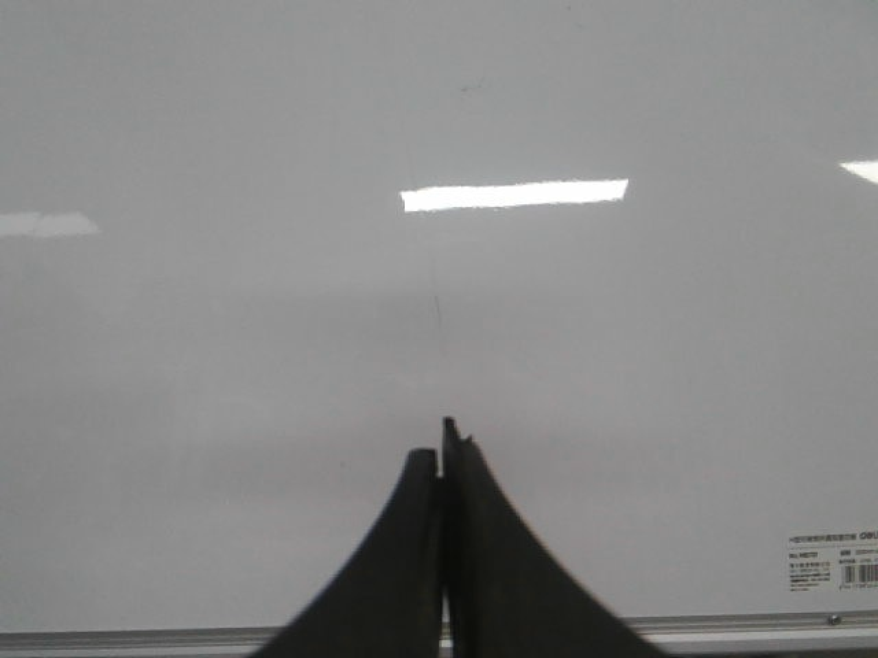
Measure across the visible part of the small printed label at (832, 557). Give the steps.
Actual size ≈ 2.5 cm
Edge pixels: (831, 534), (834, 590)
Apparent size = √((834 − 831)² + (590 − 534)²) = 56 px
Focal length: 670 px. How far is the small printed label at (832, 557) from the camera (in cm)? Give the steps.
Depth = focal length × actual size ÷ apparent size = 670 × 2.5 ÷ 56 = 29.9 cm
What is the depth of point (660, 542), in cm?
29.7
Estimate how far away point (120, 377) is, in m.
0.308
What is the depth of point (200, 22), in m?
0.305
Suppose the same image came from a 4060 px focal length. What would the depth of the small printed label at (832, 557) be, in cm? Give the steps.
Depth = focal length × actual size ÷ apparent size = 4060 × 2.5 ÷ 56 = 181.2 cm
